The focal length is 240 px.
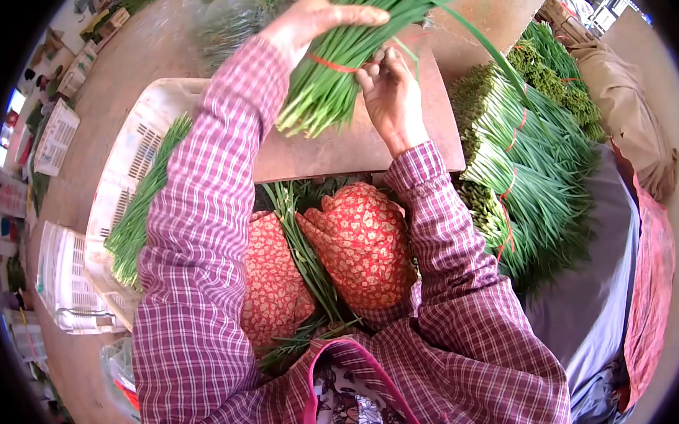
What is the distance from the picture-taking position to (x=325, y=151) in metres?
0.406

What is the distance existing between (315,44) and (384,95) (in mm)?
106

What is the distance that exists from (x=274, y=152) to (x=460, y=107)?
0.566 metres

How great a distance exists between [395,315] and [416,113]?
30.1cm

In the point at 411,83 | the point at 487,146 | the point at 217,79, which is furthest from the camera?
the point at 487,146

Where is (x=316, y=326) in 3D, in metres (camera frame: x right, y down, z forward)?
(-0.045, 0.213, 0.406)

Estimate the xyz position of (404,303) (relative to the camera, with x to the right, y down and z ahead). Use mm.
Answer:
(106, 149, 356)

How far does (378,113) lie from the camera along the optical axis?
0.867 feet

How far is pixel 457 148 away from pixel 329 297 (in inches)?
14.40

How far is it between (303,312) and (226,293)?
0.682 ft

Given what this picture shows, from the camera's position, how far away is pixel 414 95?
0.776 feet

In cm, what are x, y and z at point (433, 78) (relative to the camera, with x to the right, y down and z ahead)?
(19.7, -28.8, 41.7)

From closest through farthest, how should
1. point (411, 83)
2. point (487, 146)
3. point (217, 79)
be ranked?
1. point (217, 79)
2. point (411, 83)
3. point (487, 146)

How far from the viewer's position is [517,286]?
1.690ft

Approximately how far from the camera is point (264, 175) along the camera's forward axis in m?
0.414

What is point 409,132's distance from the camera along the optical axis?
0.807ft

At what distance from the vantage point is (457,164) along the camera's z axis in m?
0.381

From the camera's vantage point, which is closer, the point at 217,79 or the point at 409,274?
the point at 217,79

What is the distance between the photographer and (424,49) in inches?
17.23

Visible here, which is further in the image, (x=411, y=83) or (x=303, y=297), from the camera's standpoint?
(x=303, y=297)

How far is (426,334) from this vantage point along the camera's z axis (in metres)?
0.264

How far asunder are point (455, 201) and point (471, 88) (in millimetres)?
544
